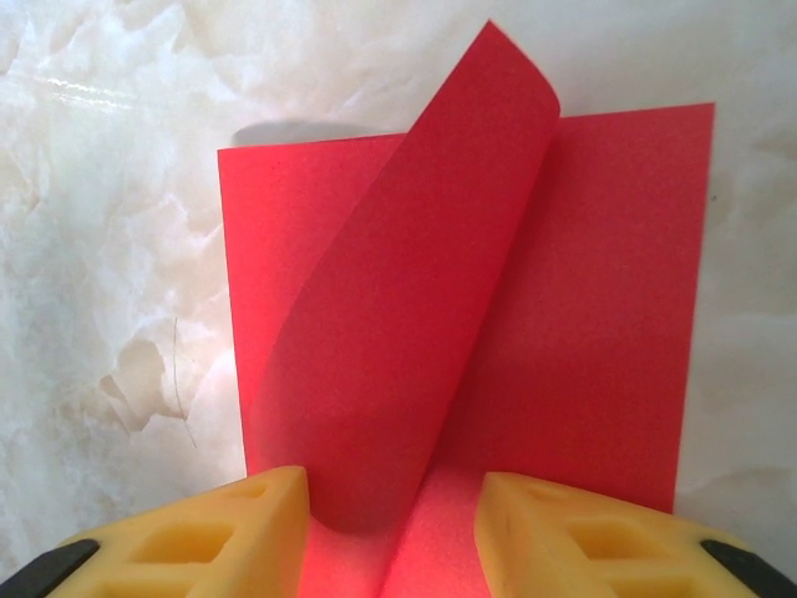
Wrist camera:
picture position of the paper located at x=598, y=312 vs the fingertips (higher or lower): Higher
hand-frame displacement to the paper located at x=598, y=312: Right 1.2 inches, then up 1.5 inches, then back 0.1 inches
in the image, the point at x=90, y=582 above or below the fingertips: Below
